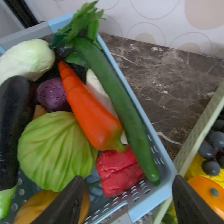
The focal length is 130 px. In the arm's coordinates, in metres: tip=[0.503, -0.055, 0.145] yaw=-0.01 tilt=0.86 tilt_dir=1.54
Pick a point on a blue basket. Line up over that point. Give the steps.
Blue basket: at (151, 196)
Where the gripper would land: (125, 177)
Offset right in the image ~ 0.027 m
Offset up in the image ~ -0.016 m
Image right, in the arm's axes = (cos(yaw), sin(yaw)) = (cos(-0.01), sin(-0.01)) = (1.000, -0.010)
Image up, in the arm's axes = (-sin(yaw), cos(yaw)) = (0.010, 1.000)
Move = offset right * image right + offset up * image up = 0.027 * (1.000, -0.010) + (-0.016) * (0.010, 1.000) = (0.027, -0.016) m
Target = tip + move = (0.503, -0.055) + (0.027, -0.016) = (0.530, -0.071) m
Length of the move = sqrt(0.027**2 + (-0.016)**2) = 0.031 m
Lined up before moving (within 0.02 m)? 0.031 >= 0.02, so no
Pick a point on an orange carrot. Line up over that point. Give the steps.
Orange carrot: at (89, 112)
Where the gripper would land: (125, 177)
Offset right in the image ~ -0.044 m
Offset up in the image ~ 0.069 m
Image right, in the arm's axes = (cos(yaw), sin(yaw)) = (cos(-0.01), sin(-0.01)) = (1.000, -0.010)
Image up, in the arm's axes = (-sin(yaw), cos(yaw)) = (0.010, 1.000)
Move = offset right * image right + offset up * image up = -0.044 * (1.000, -0.010) + 0.069 * (0.010, 1.000) = (-0.043, 0.069) m
Target = tip + move = (0.503, -0.055) + (-0.043, 0.069) = (0.460, 0.014) m
Length of the move = sqrt((-0.043)**2 + 0.069**2) = 0.081 m
Lined up before moving (within 0.02 m)? 0.081 >= 0.02, so no
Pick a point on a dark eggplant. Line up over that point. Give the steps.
Dark eggplant: at (6, 131)
Where the gripper would land: (125, 177)
Offset right in the image ~ -0.142 m
Offset up in the image ~ 0.049 m
Image right, in the arm's axes = (cos(yaw), sin(yaw)) = (cos(-0.01), sin(-0.01)) = (1.000, -0.010)
Image up, in the arm's axes = (-sin(yaw), cos(yaw)) = (0.010, 1.000)
Move = offset right * image right + offset up * image up = -0.142 * (1.000, -0.010) + 0.049 * (0.010, 1.000) = (-0.142, 0.050) m
Target = tip + move = (0.503, -0.055) + (-0.142, 0.050) = (0.361, -0.005) m
Length of the move = sqrt((-0.142)**2 + 0.050**2) = 0.151 m
Lined up before moving (within 0.02 m)? 0.151 >= 0.02, so no
